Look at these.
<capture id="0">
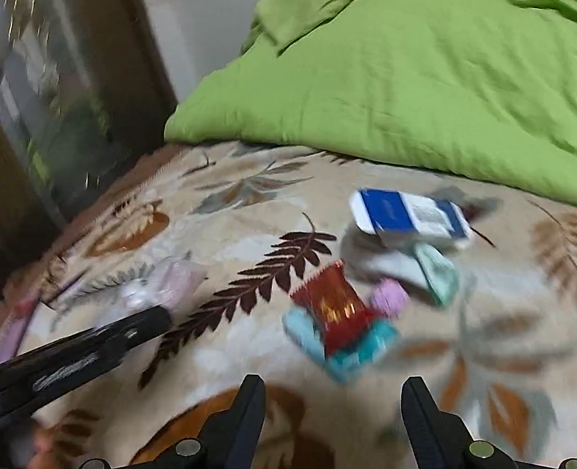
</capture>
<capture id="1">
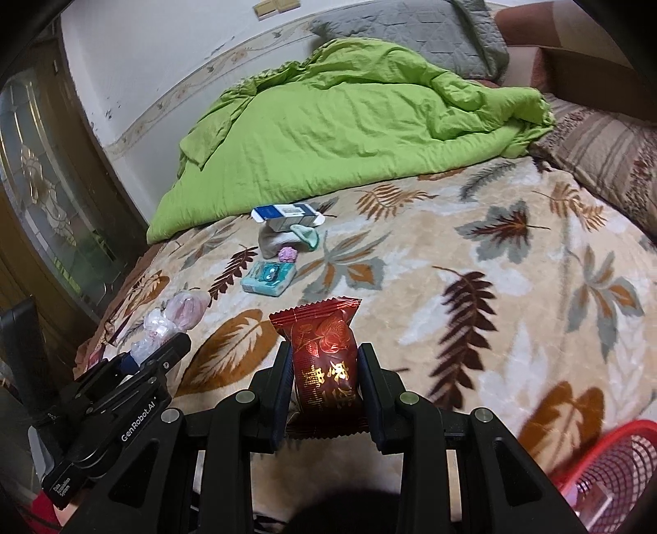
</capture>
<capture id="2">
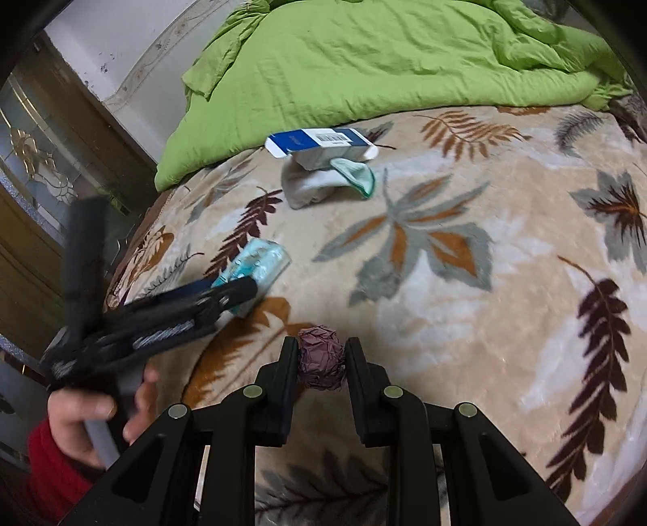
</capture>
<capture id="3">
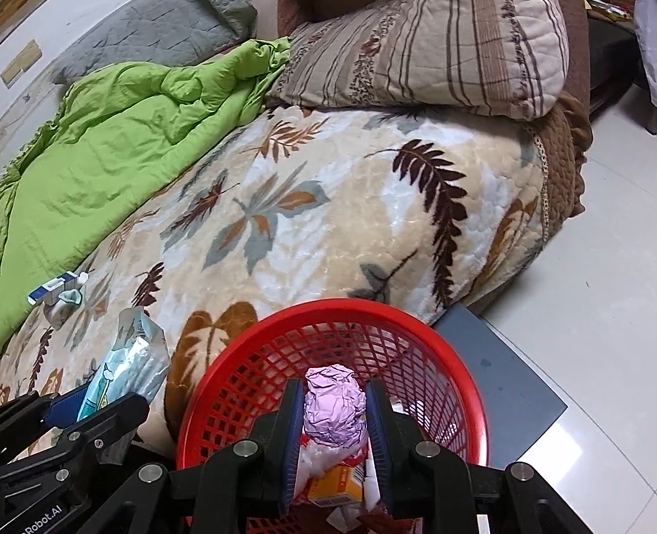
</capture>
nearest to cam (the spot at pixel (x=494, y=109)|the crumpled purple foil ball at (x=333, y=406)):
the crumpled purple foil ball at (x=333, y=406)
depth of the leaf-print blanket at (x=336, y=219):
0.30 m
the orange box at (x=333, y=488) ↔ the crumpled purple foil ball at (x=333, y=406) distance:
0.18 m
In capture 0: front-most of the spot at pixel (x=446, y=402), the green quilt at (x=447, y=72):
the spot at pixel (x=446, y=402)
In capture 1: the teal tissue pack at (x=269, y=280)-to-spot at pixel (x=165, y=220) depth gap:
0.31 m
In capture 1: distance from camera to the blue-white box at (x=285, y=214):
0.37 m
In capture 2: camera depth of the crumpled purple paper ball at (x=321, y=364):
0.11 m
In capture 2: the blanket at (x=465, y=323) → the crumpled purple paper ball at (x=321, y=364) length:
0.10 m
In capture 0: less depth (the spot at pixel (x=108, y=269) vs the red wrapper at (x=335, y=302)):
the red wrapper at (x=335, y=302)
